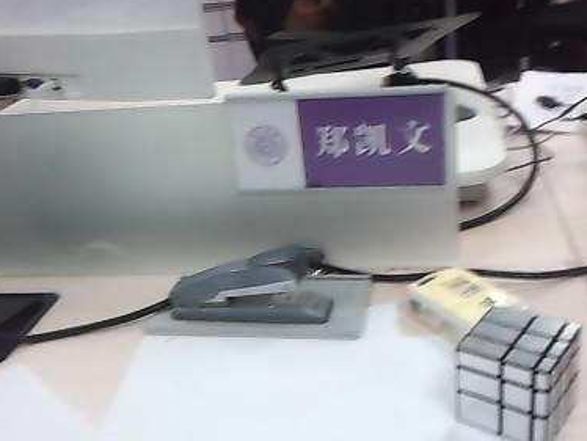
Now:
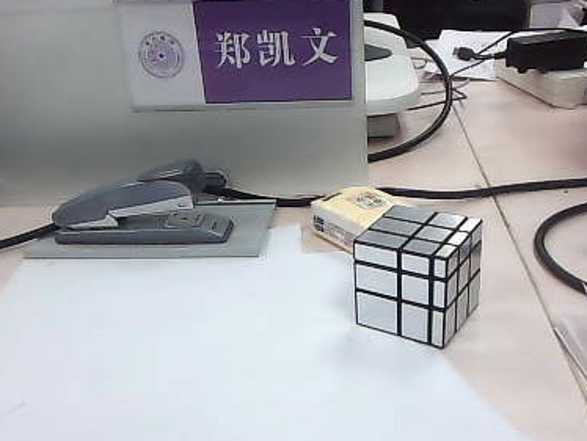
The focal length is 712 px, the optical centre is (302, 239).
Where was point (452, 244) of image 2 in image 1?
[553, 355]
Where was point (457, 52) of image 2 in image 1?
[540, 101]
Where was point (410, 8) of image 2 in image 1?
[484, 22]
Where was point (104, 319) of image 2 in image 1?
[222, 404]
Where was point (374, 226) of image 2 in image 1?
[475, 331]
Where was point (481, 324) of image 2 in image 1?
[579, 425]
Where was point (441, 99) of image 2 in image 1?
[528, 160]
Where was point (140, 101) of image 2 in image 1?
[245, 185]
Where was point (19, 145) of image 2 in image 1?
[134, 221]
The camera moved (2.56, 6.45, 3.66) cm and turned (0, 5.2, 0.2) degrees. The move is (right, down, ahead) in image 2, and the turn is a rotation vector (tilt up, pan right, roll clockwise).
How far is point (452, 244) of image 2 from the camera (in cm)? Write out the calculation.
In image 1: (553, 355)
Lens distortion: small
Without the rotation = (553, 355) rotated by (0, -5.2, -0.2) degrees = (483, 351)
Shift in y = 351 − 244 = 107 px
Pixels from centre = 351 − 239 = 112 px
Depth = (focal length × move down − pixels from centre × move ahead) / shift = (712 × 6.45 − 112 × 3.66) / 107 = (4592.4 − 409.92) / 107 = 4182.48 / 107 = 39.1 cm
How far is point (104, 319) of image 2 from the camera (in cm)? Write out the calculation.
In image 1: (222, 404)
Lens distortion: small
Without the rotation = (222, 404) rotated by (0, -5.2, -0.2) degrees = (156, 407)
Shift in y = 407 − 319 = 88 px
Pixels from centre = 407 − 239 = 168 px
Depth = (focal length × move down − pixels from centre × move ahead) / shift = (712 × 6.45 − 168 × 3.66) / 88 = (4592.4 − 614.88) / 88 = 3977.52 / 88 = 45.2 cm
